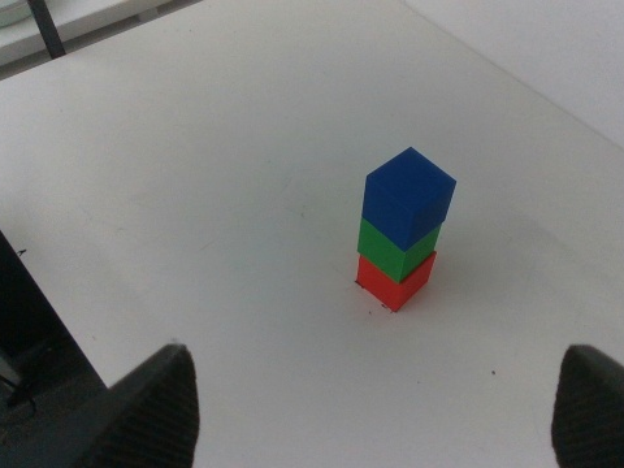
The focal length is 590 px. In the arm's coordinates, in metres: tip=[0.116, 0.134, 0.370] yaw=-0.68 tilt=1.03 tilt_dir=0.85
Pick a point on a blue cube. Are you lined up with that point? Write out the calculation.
Blue cube: pixel (410, 187)
Where the gripper would land, going straight down: below the picture
Error right in the picture ≈ 0.055 m
Error up in the picture ≈ 0.245 m
Picture right, in the arm's axes = (cos(yaw), sin(yaw)) = (cos(-0.68), sin(-0.68)) = (0.778, -0.629)
Picture up, in the arm's axes = (-sin(yaw), cos(yaw)) = (0.629, 0.778)
Move = error right × picture right + error up × picture up = 0.055 × (0.778, -0.629) + 0.245 × (0.629, 0.778) = (0.197, 0.156) m
New position = tip + move = (0.116, 0.134) + (0.197, 0.156) = (0.313, 0.290) m
Length of the move = √(0.197² + 0.156²) = 0.251 m
Lined up (within 0.02 m)? 0.251 ≥ 0.02, so no
